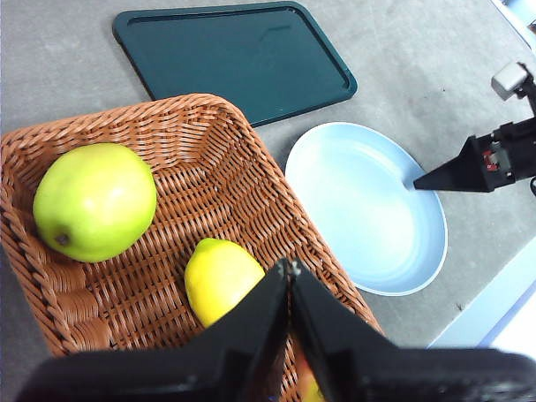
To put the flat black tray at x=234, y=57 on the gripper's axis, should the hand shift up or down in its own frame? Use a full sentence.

In the gripper's own frame, pointing straight at the flat black tray at x=234, y=57 requires the gripper to move up.

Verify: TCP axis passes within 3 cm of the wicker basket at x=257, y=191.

no

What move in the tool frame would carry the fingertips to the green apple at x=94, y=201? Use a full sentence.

In the tool frame, the offset from the fingertips to the green apple at x=94, y=201 is 12.0 cm left, 2.1 cm down and 11.4 cm forward.

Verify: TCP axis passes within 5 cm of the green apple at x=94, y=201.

no

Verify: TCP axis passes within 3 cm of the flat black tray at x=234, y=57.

no

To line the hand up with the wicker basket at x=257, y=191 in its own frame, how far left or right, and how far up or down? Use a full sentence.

The sideways and vertical offset from the gripper's axis to the wicker basket at x=257, y=191 is 2.8 cm left and 5.1 cm down.

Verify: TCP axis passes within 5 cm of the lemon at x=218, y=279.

no

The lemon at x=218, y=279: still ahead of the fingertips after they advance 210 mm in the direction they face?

no

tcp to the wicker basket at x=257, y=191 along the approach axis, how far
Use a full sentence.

Projected onto the approach axis, the distance from the fingertips to the wicker basket at x=257, y=191 comes to 21.2 cm.

